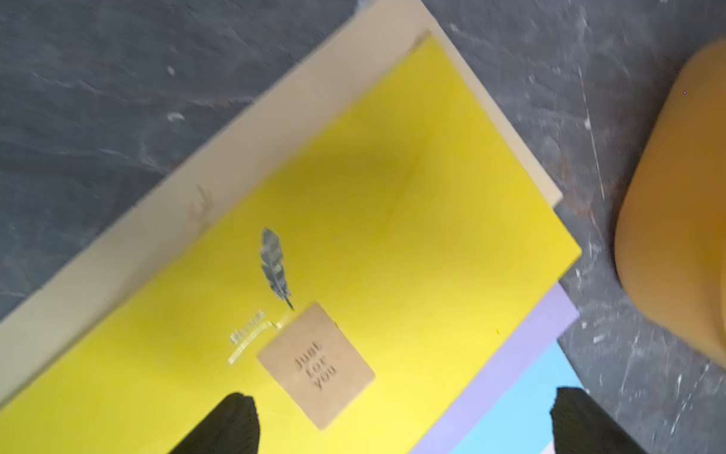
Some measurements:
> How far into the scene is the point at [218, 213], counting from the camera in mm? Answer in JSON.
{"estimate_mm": 147}
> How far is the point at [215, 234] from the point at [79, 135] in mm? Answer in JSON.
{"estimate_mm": 50}
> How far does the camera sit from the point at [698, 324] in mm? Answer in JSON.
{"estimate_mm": 146}
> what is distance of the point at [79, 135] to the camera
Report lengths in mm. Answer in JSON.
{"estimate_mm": 135}
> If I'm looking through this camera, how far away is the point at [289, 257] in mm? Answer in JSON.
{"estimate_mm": 147}
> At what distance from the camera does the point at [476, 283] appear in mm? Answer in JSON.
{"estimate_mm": 162}
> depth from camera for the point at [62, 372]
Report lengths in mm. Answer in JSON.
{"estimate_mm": 140}
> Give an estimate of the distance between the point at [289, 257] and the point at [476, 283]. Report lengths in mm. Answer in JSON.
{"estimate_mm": 75}
